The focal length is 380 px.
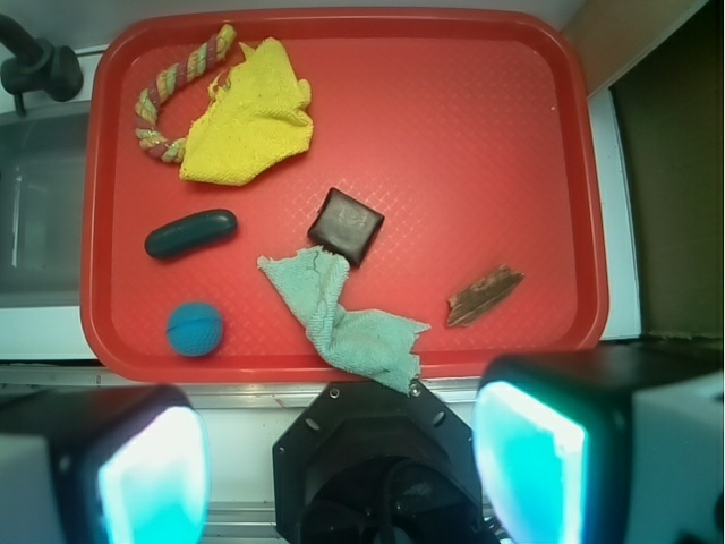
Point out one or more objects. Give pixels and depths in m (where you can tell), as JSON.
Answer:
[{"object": "tray", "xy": [510, 68], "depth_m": 0.308}, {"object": "braided rope ring", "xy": [168, 92]}, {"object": "yellow cloth", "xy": [247, 119], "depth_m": 0.275}]

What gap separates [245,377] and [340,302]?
8.9cm

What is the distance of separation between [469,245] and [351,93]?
156 millimetres

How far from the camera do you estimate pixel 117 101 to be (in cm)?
29.2

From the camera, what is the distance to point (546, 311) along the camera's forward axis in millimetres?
292

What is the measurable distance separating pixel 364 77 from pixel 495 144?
0.12m

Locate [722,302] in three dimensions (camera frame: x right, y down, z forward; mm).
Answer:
(264, 17, 232)

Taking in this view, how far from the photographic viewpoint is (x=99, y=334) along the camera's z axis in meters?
0.27

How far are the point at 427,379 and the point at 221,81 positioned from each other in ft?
0.94

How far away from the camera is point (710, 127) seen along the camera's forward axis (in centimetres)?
22.6

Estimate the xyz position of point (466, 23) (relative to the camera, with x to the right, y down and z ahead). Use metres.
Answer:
(0.102, -0.212, 0.298)

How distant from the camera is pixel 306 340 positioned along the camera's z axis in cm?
28.4

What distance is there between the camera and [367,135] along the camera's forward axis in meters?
0.30

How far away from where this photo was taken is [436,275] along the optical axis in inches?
11.46

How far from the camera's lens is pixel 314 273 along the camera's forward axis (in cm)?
27.2
